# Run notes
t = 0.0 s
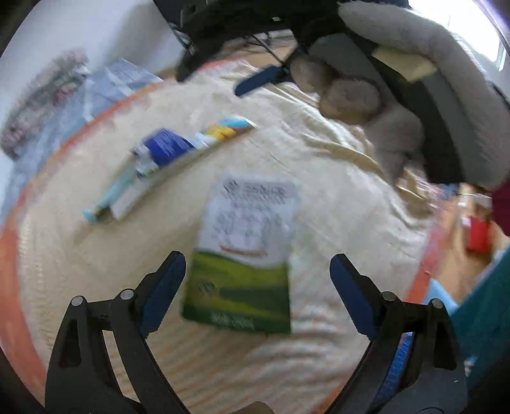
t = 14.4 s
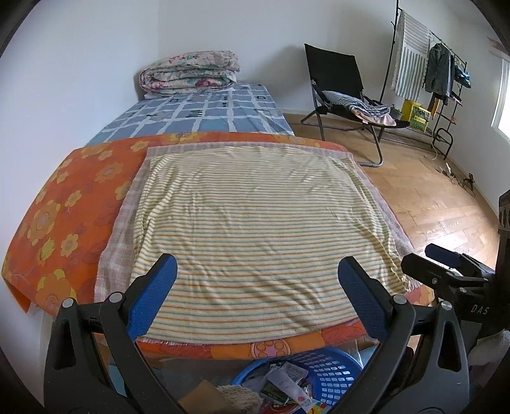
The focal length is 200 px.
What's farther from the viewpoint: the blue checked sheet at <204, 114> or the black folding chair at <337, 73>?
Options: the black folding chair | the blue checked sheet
the black folding chair

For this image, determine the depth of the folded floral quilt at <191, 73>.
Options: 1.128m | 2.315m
1.128m

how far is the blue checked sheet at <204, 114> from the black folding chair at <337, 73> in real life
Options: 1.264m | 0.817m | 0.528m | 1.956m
1.264m

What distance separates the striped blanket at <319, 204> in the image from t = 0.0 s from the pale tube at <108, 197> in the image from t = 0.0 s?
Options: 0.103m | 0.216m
0.216m

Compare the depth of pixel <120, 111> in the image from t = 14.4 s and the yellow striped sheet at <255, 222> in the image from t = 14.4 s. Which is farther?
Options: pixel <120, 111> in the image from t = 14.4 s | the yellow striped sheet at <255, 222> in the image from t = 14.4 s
pixel <120, 111> in the image from t = 14.4 s

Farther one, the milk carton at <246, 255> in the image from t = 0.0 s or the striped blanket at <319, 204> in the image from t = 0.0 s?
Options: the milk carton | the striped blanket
the striped blanket

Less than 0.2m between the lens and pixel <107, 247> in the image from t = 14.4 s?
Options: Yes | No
No

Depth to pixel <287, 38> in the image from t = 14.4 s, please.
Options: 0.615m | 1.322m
1.322m

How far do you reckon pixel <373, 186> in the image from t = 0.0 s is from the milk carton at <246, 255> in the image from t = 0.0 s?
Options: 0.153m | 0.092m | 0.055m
0.153m

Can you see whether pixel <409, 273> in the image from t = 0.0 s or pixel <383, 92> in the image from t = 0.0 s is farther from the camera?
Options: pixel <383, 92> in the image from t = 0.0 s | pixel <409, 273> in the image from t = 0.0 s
pixel <409, 273> in the image from t = 0.0 s

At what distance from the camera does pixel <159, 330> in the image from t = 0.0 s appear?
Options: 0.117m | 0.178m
0.117m

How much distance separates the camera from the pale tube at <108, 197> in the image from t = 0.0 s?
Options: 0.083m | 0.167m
0.167m

